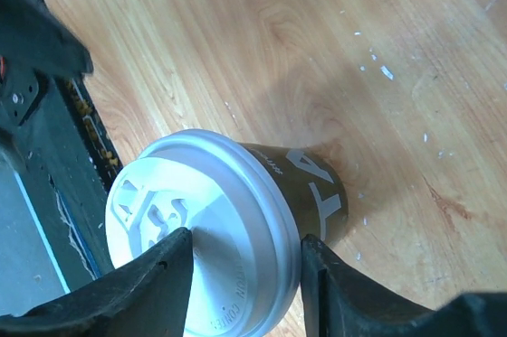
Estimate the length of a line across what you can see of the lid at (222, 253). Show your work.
True size ≈ 7.9 cm
Edge pixels: (137, 159), (280, 318)
Size in the image = √((280 - 137)² + (318 - 159)²) = 214 px
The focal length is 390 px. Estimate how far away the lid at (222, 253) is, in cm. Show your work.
Distance = focal length · true size / size in the image = 390 · 7.9 / 214 = 14.4 cm
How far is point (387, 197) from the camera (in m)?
0.21
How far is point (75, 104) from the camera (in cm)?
35.9
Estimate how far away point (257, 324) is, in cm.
13.5
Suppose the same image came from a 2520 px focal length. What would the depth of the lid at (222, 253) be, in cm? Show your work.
Distance = focal length · true size / size in the image = 2520 · 7.9 / 214 = 93.0 cm
